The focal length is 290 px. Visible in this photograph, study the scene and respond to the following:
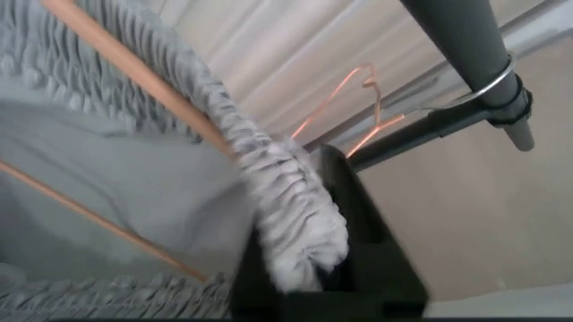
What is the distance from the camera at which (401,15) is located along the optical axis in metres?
0.979

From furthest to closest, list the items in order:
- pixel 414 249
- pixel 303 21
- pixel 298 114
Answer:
pixel 298 114
pixel 414 249
pixel 303 21

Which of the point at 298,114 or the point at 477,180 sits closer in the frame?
the point at 477,180

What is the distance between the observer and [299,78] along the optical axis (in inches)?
46.42

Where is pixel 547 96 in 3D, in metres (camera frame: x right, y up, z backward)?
(0.882, 0.218, -0.961)

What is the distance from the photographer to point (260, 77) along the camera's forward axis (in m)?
1.127

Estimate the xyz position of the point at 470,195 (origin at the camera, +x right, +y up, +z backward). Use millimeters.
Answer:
(678, -126, -1050)

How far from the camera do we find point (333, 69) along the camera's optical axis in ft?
3.860

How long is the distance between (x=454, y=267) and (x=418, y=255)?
0.417ft

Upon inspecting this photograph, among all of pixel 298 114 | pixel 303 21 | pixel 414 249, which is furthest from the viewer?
pixel 298 114

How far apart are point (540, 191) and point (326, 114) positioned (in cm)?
91.4

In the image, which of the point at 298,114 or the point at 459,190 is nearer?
the point at 459,190

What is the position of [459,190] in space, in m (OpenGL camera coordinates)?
(0.652, -0.112, -1.074)

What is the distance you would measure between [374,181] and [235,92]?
71.3 cm

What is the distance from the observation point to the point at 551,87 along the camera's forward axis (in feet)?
3.143

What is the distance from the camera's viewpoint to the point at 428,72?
1.298 meters

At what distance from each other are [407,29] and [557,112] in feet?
1.839

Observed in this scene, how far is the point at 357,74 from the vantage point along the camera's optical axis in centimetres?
124.9

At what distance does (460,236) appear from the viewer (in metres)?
1.056

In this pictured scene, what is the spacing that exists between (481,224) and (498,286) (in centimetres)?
21.1

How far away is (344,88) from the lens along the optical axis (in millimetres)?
1324

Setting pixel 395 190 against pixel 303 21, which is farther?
pixel 395 190

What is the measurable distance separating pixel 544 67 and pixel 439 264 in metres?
0.783
